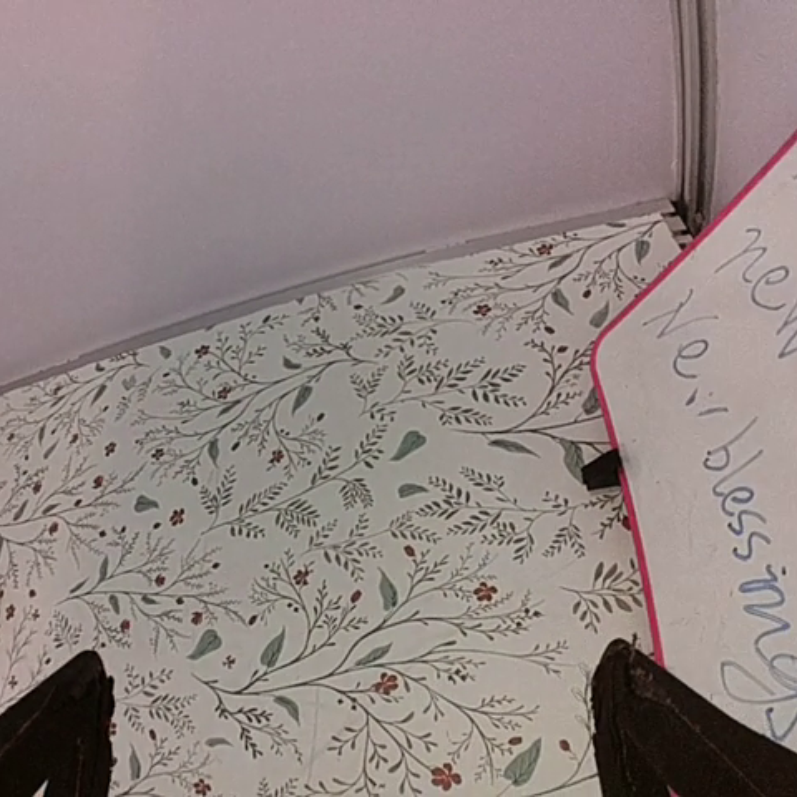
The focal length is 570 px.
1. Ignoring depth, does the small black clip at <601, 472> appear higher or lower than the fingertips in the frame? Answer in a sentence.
The small black clip at <601, 472> is higher in the frame.
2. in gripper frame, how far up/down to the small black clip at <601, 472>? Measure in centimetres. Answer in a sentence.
In the gripper frame, the vertical correction needed to align with the small black clip at <601, 472> is 10.4 centimetres down.
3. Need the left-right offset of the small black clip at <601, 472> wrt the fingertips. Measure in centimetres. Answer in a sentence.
With respect to the gripper tips, the lateral displacement of the small black clip at <601, 472> is 16.8 centimetres to the right.
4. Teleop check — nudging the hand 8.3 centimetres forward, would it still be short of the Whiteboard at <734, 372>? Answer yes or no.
yes
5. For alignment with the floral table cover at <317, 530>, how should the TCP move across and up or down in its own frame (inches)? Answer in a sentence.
To center the floral table cover at <317, 530> on the tool axis, the gripper moves 0.8 inches to the left and 7.5 inches down.
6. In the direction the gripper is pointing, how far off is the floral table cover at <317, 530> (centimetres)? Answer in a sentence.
To be level with the floral table cover at <317, 530>, the gripper must still advance 28.1 centimetres.
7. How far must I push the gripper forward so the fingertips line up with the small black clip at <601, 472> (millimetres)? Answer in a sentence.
The gripper's remaining advance to be level with the small black clip at <601, 472> is 226 millimetres.
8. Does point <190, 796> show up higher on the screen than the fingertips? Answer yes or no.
No.
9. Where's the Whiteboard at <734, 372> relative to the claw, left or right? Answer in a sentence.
In the photo, the Whiteboard at <734, 372> is found to the right of the gripper.
